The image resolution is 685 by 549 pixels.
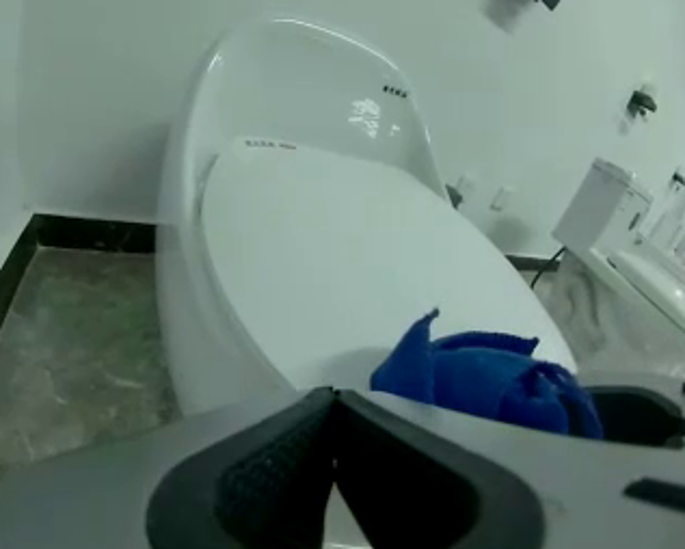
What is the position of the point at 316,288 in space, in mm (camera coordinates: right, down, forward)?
(-19, 10, 237)

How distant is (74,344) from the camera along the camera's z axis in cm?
51.6

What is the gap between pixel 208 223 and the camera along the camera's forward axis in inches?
9.66

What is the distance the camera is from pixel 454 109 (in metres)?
0.86

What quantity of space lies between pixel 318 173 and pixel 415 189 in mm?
172

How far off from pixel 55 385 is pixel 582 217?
1498 millimetres

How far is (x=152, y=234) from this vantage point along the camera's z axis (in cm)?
74.2

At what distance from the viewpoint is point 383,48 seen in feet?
2.19

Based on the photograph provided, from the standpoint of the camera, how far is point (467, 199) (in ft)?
3.75

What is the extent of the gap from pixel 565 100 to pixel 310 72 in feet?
3.76

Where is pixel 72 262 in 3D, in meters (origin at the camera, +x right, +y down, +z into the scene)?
(-0.645, -0.011, 0.644)

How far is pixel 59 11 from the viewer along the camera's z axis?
364mm

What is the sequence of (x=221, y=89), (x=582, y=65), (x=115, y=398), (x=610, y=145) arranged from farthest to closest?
(x=610, y=145) → (x=582, y=65) → (x=115, y=398) → (x=221, y=89)

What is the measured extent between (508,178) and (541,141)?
200 mm

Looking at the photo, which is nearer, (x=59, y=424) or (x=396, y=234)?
(x=396, y=234)

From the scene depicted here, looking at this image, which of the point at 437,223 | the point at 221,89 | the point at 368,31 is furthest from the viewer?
the point at 368,31

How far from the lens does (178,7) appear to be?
45.9 centimetres

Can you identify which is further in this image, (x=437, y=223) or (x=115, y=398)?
(x=115, y=398)

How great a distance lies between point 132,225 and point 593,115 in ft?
5.80

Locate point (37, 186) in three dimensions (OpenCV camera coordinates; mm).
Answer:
(-701, -180, 559)

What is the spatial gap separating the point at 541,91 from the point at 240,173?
114.9 centimetres

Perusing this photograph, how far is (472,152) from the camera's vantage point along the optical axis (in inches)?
39.32

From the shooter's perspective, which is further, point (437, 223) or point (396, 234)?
point (437, 223)
